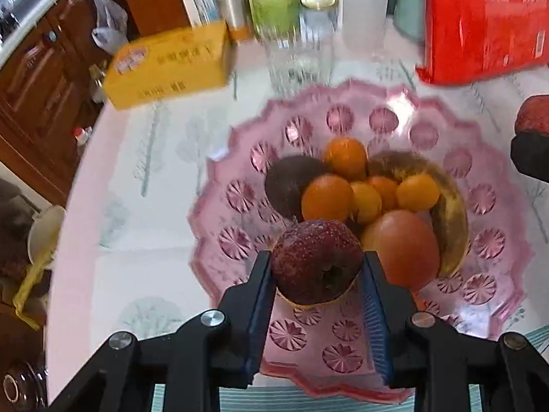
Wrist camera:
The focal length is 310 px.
> After rotating the image 360 degrees, does the apple at column 402, row 244 appear to the left of the red package at column 486, row 32?
[1] no [2] yes
[2]
> If this photo were mirrored top-to-bottom, would the dark red lychee at column 316, row 262 appear on the left or right of the red package at column 486, row 32?
[1] right [2] left
[2]
> To shift a zoomed-in viewing window from the dark red lychee at column 316, row 262 over to the apple at column 402, row 244, would the window move right or left?
[1] left [2] right
[2]
> Gust hitting the yellow box at column 170, row 64 on its outward-facing side: would it move right or left in the photo?
[1] right [2] left
[1]
> If you stood behind the camera looking the way it points, which hand would be on the side of the yellow box at column 170, row 64: left or right?
[1] right [2] left
[2]
